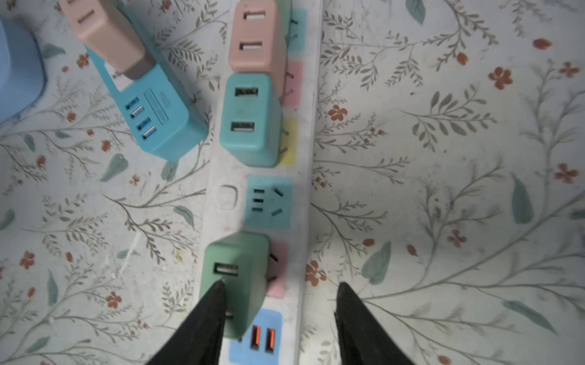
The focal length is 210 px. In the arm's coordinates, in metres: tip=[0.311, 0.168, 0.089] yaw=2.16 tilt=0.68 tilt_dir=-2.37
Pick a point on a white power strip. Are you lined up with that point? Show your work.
White power strip: pixel (305, 195)
Spot straight below the gripper: (289, 271)
Gap right in the picture ≈ 0.011 m
Gap up in the picture ≈ 0.048 m
Picture right, in the arm's axes = (cos(yaw), sin(yaw)) = (cos(2.16), sin(2.16)) = (-0.556, 0.831)
Picture up, in the arm's axes = (-sin(yaw), cos(yaw)) = (-0.831, -0.556)
Move = gap right * picture right + gap up * picture up = 0.011 * (-0.556, 0.831) + 0.048 * (-0.831, -0.556) = (-0.046, -0.018) m
Goal = tip + move = (0.311, 0.168) + (-0.046, -0.018) = (0.265, 0.150) m
Length of the move = sqrt((-0.046)^2 + (-0.018)^2) = 0.049 m
Lined up (within 0.02 m)? 0.049 >= 0.02, so no
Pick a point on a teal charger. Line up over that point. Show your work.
Teal charger: pixel (249, 119)
Spot straight below the gripper: (289, 271)
Gap right in the picture ≈ -0.014 m
Gap up in the picture ≈ 0.079 m
Picture right, in the arm's axes = (cos(yaw), sin(yaw)) = (cos(2.16), sin(2.16)) = (-0.556, 0.831)
Picture up, in the arm's axes = (-sin(yaw), cos(yaw)) = (-0.831, -0.556)
Move = gap right * picture right + gap up * picture up = -0.014 * (-0.556, 0.831) + 0.079 * (-0.831, -0.556) = (-0.058, -0.056) m
Goal = tip + move = (0.311, 0.168) + (-0.058, -0.056) = (0.253, 0.112) m
Length of the move = sqrt((-0.058)^2 + (-0.056)^2) = 0.081 m
Lined up before moving (within 0.02 m)? 0.081 >= 0.02, so no
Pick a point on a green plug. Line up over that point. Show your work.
Green plug: pixel (236, 275)
Spot straight below the gripper: (289, 271)
Gap right in the picture ≈ -0.020 m
Gap up in the picture ≈ 0.008 m
Picture right, in the arm's axes = (cos(yaw), sin(yaw)) = (cos(2.16), sin(2.16)) = (-0.556, 0.831)
Picture up, in the arm's axes = (-sin(yaw), cos(yaw)) = (-0.831, -0.556)
Move = gap right * picture right + gap up * picture up = -0.020 * (-0.556, 0.831) + 0.008 * (-0.831, -0.556) = (0.004, -0.021) m
Goal = tip + move = (0.311, 0.168) + (0.004, -0.021) = (0.315, 0.147) m
Length of the move = sqrt(0.004^2 + (-0.021)^2) = 0.021 m
Lined up before moving (within 0.02 m)? 0.021 >= 0.02, so no
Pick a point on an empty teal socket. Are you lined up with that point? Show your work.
Empty teal socket: pixel (268, 202)
Spot straight below the gripper: (289, 271)
Gap right in the picture ≈ -0.014 m
Gap up in the picture ≈ 0.043 m
Picture right, in the arm's axes = (cos(yaw), sin(yaw)) = (cos(2.16), sin(2.16)) = (-0.556, 0.831)
Picture up, in the arm's axes = (-sin(yaw), cos(yaw)) = (-0.831, -0.556)
Move = gap right * picture right + gap up * picture up = -0.014 * (-0.556, 0.831) + 0.043 * (-0.831, -0.556) = (-0.028, -0.036) m
Goal = tip + move = (0.311, 0.168) + (-0.028, -0.036) = (0.283, 0.132) m
Length of the move = sqrt((-0.028)^2 + (-0.036)^2) = 0.046 m
Lined up (within 0.02 m)? 0.046 >= 0.02, so no
